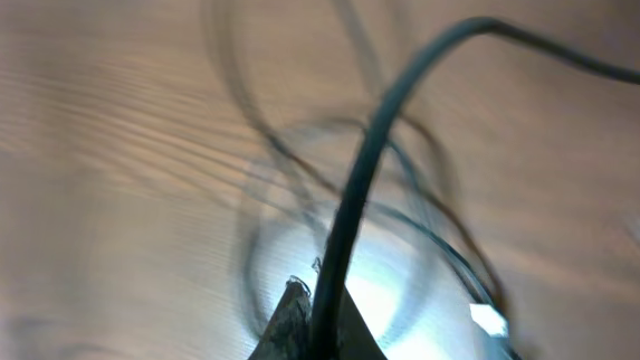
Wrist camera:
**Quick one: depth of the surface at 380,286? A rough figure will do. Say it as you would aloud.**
eleven inches

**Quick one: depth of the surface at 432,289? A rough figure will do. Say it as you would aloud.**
ten inches

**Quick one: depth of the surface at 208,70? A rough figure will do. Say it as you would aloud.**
thirteen inches

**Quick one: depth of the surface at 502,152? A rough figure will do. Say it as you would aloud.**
ten inches

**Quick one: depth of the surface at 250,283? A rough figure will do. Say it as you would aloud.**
twelve inches

